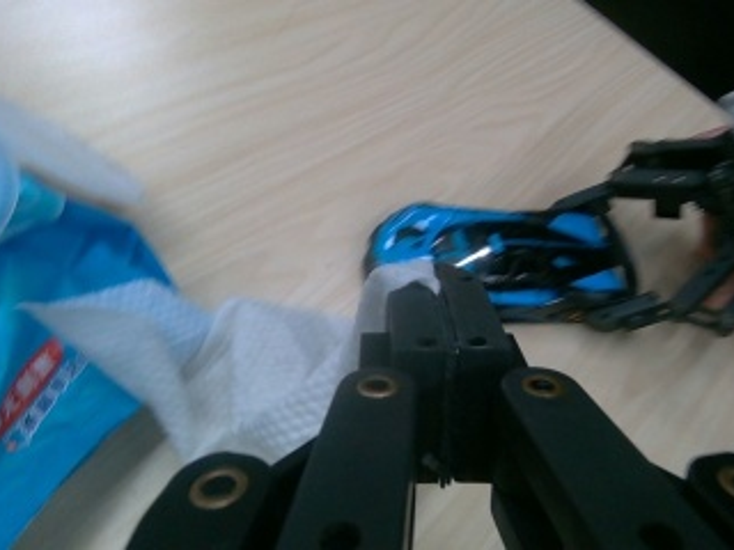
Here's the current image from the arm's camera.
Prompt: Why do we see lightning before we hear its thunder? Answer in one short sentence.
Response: Light travels much faster than sound.

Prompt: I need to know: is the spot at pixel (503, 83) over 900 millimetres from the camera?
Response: no

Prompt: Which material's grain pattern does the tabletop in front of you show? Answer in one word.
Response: Wood

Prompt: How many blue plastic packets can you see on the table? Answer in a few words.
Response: Just one packet

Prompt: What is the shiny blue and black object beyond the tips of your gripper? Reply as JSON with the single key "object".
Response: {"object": "toy car"}

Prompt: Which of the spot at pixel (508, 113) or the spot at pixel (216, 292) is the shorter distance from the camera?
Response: the spot at pixel (216, 292)

